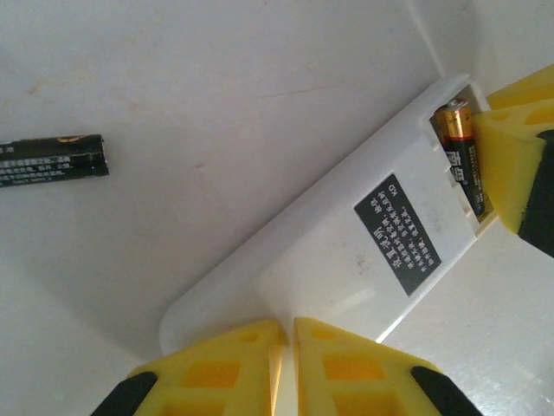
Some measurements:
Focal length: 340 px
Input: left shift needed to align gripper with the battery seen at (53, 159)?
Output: yes
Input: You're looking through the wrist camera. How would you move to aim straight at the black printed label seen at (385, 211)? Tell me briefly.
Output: Roughly 30 millimetres to the right and 27 millimetres up.
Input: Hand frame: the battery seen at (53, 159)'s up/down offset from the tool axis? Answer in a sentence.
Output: You need 49 millimetres up.
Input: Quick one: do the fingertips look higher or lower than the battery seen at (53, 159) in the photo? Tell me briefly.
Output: The fingertips are lower in the photo.
